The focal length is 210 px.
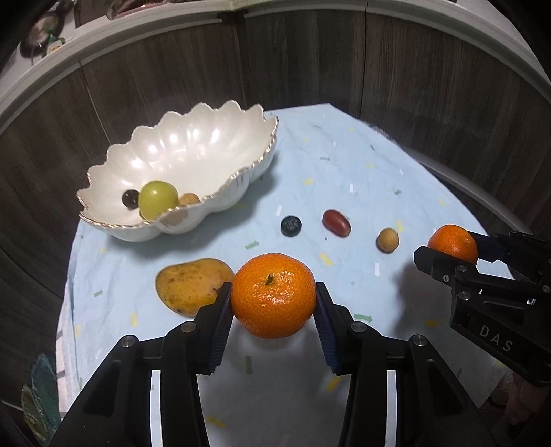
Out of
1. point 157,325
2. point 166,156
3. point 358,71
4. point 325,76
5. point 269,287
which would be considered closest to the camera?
point 269,287

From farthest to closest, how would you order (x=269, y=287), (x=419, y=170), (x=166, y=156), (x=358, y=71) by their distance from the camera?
1. (x=358, y=71)
2. (x=166, y=156)
3. (x=419, y=170)
4. (x=269, y=287)

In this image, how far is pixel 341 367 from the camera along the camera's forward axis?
61 mm

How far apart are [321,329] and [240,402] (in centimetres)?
9.7

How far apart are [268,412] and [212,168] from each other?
294 mm

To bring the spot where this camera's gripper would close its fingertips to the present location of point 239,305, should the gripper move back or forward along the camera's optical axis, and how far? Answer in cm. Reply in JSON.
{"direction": "back", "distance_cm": 3.3}

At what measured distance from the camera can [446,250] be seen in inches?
4.22

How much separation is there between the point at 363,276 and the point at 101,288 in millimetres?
278

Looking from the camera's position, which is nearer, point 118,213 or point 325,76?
point 118,213

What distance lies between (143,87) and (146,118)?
8.4 cm

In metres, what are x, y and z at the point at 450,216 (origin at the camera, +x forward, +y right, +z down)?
(0.202, 0.230, -0.023)

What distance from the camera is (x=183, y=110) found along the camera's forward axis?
0.46 m

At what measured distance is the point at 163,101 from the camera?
39.7cm

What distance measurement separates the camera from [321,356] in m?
0.14

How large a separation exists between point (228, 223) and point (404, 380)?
21.0 centimetres

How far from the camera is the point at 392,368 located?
0.06m

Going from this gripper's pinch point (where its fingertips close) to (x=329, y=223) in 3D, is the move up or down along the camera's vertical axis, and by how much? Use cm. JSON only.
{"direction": "up", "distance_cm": 4.6}

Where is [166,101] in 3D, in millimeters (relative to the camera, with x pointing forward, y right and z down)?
(404, -266, -331)

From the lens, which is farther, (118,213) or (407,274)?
(118,213)

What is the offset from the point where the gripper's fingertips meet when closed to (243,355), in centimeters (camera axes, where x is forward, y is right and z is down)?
(1.2, -2.3, 5.8)

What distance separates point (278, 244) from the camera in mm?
205

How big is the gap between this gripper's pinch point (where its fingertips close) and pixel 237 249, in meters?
0.09

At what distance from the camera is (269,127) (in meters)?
0.24

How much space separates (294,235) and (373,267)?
8.4cm

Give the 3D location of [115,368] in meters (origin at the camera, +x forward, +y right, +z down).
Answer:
(0.048, -0.056, 0.048)

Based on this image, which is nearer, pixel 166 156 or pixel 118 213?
pixel 118 213

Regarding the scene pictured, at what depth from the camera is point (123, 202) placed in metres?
0.23
